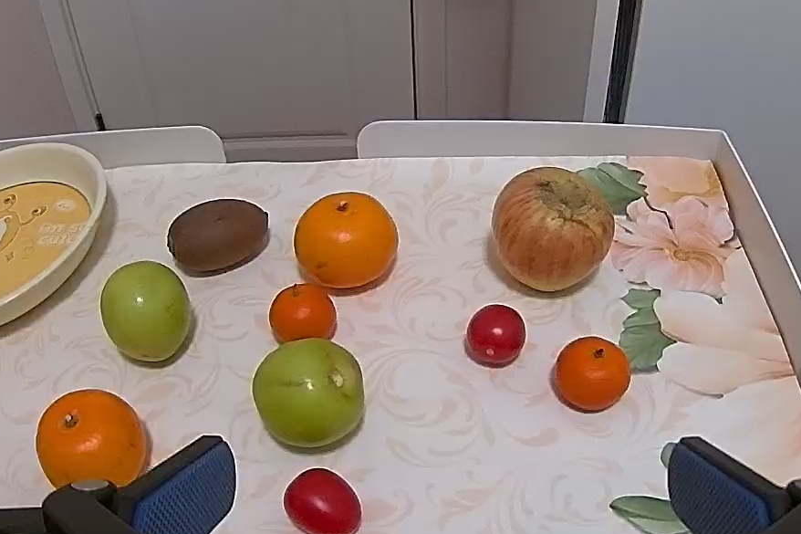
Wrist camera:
Would a sleeve tailored to the reddish apple be too loose on the small red tomato seen at (322, 504)?
a: yes
b: no
Answer: a
If a pointer landed on the reddish apple when it was meant for the brown kiwi, which direction would correct it, right or left?
a: left
b: right
Answer: a
If this photo were printed on thin paper and held up to a light, would the reddish apple look to the right or left of the small red tomato seen at (322, 504) when seen from the back?
a: left
b: right
Answer: a
Is the brown kiwi closer to the image's left edge than to its right edge?
a: no
b: yes
Answer: b
When sorting by increasing size, is it an error if the small red tomato seen at (322, 504) comes later than the reddish apple?
a: yes
b: no
Answer: a
